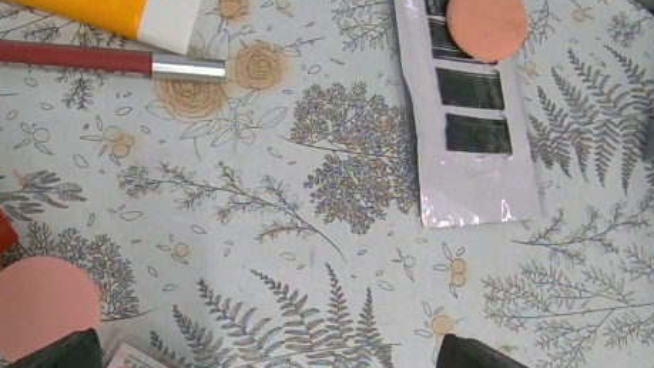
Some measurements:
Query: If the red pencil at (165, 67) got shoved away from the coral-pink disc at (40, 297), would it move to the right from the camera's view?
A: yes
B: no
Result: A
Query: If the picture loses rows of pixels from its top, does the red pencil at (165, 67) outlast the coral-pink disc at (40, 297)?
A: no
B: yes
Result: A
